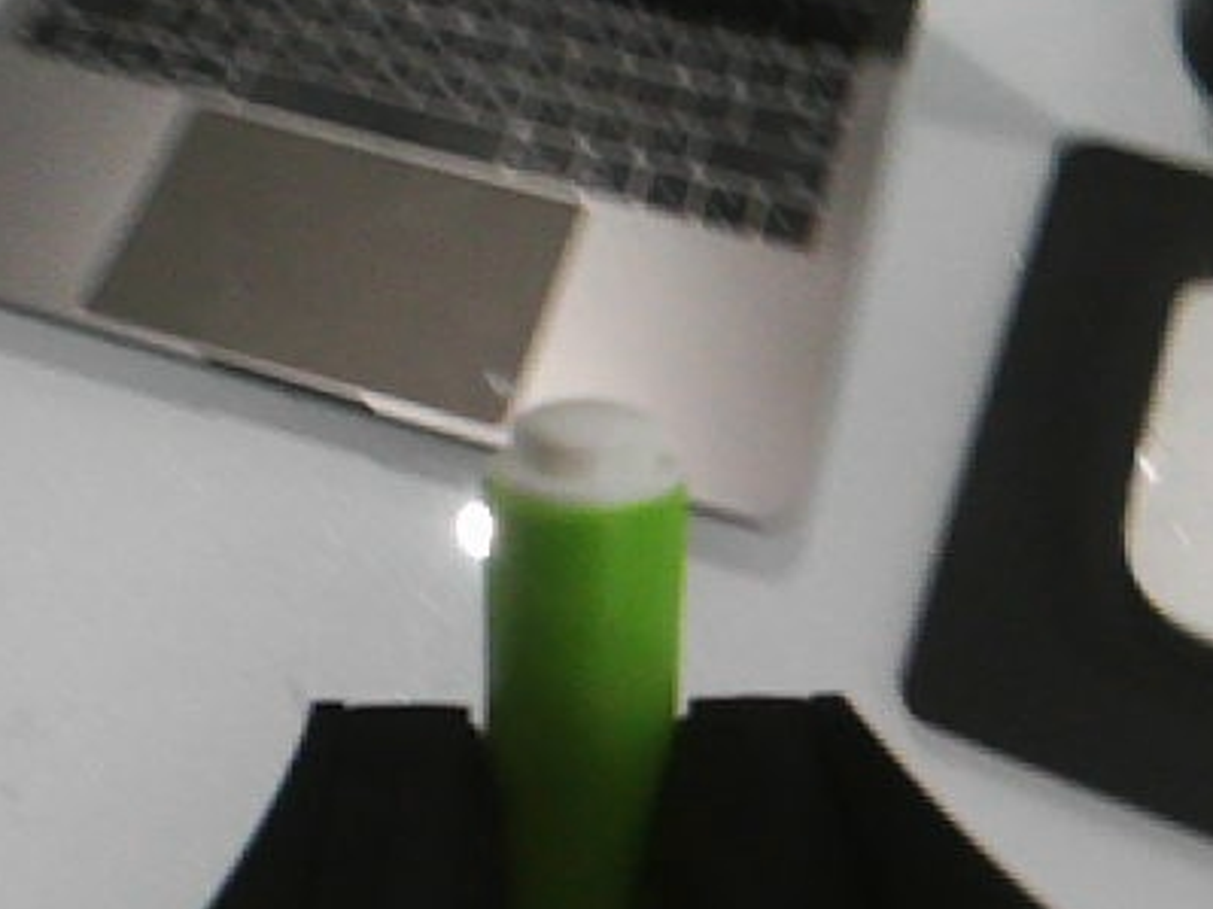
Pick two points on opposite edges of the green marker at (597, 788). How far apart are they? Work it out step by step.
Real span: about 1.1 cm
Edge pixels: (500, 788), (658, 788)
Span in pixels = 658 - 500 = 158 px
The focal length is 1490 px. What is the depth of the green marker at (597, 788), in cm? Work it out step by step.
Depth = focal length * real span / span in pixels = 1490 * 1.1 / 158 = 10.4 cm
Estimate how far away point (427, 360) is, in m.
0.444
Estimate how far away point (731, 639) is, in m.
0.406
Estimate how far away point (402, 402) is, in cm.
43.7
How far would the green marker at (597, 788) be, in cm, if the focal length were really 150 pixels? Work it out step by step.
Depth = focal length * real span / span in pixels = 150 * 1.1 / 158 = 1.0 cm
